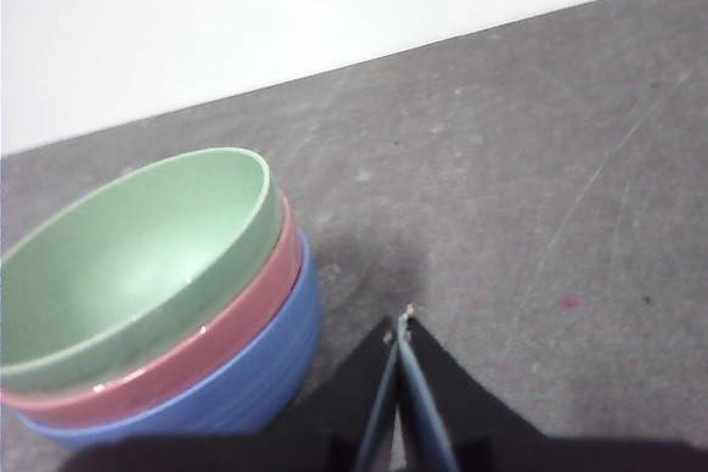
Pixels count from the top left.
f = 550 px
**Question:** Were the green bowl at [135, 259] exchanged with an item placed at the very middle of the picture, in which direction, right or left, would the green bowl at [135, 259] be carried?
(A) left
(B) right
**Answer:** (B) right

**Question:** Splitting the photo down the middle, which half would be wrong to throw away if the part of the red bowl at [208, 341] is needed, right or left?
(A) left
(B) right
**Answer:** (A) left

